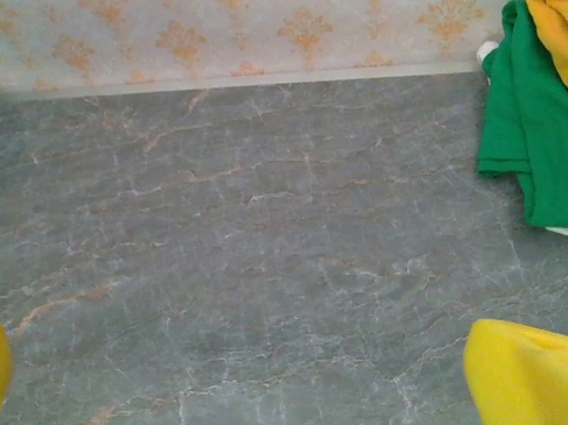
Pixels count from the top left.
the cloth seen at column 534, row 139 L/R - right
end effector to the cloth seen at column 534, row 139 axial - 25 cm
